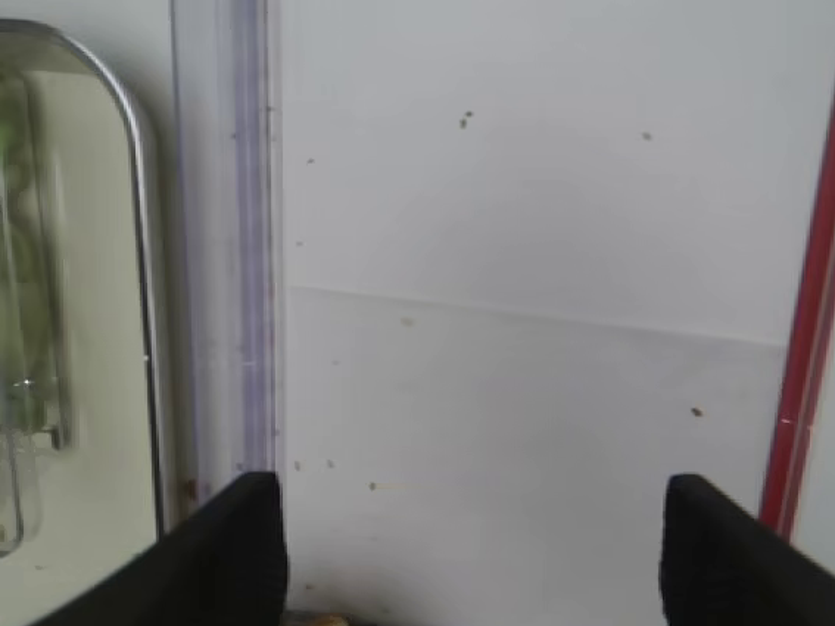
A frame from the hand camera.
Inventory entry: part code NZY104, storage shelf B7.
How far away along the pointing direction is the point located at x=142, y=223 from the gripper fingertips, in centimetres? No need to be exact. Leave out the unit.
11
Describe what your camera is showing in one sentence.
Two dark gripper fingers reach in over a white surface scattered with small brownish specks, with a metal-rimmed container holding something green on the left and a red strip on the right.
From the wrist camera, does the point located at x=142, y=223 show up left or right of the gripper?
left
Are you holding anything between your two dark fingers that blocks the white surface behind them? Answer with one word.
No
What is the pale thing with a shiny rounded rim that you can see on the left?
A metal-rimmed container
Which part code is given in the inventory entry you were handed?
The part code is NZY104.
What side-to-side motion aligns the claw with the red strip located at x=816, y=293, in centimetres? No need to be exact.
10 to the right
